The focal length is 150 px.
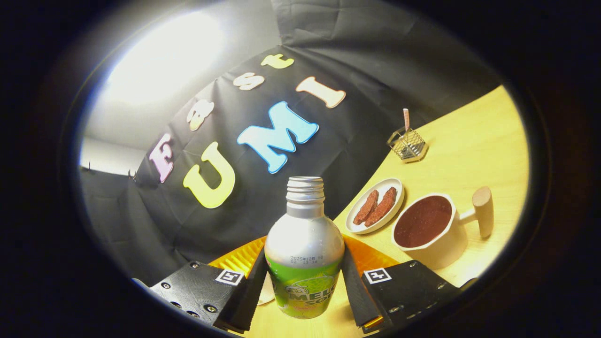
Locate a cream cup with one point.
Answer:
(434, 234)

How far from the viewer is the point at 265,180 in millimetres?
645

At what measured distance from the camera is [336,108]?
0.72 m

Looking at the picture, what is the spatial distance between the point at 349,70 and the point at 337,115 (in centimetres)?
41.3

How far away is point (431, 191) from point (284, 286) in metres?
0.32

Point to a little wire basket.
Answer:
(407, 144)

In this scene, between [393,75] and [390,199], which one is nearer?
[390,199]

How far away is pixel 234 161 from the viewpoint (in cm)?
65.9

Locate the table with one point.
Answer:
(483, 155)

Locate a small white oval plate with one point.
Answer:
(375,206)

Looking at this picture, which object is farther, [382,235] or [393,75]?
[393,75]

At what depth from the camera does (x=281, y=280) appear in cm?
9.2

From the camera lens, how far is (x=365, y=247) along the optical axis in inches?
4.17

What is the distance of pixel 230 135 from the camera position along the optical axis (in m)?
0.69

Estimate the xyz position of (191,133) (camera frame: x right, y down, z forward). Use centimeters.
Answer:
(-67.6, -28.3, 70.4)

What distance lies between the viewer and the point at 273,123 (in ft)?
2.28

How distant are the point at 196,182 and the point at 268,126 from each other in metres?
0.49

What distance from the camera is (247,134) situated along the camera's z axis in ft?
2.24

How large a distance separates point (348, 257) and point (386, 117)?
86.7cm

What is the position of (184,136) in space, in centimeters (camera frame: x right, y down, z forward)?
(-73.8, -26.8, 70.3)

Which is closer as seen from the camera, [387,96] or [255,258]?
[255,258]

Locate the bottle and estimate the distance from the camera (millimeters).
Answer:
[304, 253], 87 millimeters

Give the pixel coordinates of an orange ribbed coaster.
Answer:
(239, 258)
